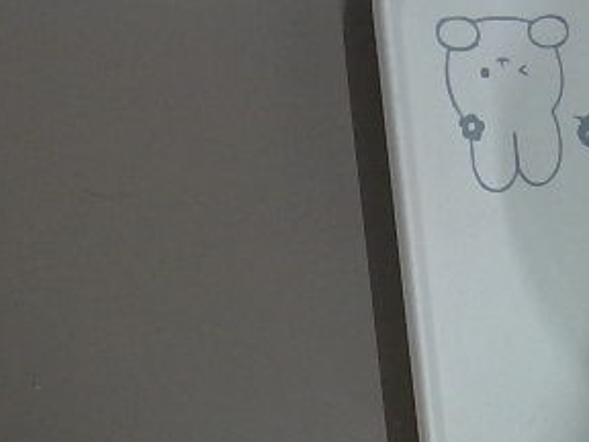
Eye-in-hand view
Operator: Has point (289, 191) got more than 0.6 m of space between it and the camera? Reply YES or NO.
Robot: NO
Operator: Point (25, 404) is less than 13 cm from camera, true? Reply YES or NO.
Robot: NO
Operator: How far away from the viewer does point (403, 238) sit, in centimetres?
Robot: 32.7 cm
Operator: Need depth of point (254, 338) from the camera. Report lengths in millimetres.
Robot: 310 mm
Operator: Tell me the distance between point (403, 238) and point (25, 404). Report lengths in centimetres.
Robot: 13.5 cm
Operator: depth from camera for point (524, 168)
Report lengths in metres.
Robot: 0.358 m
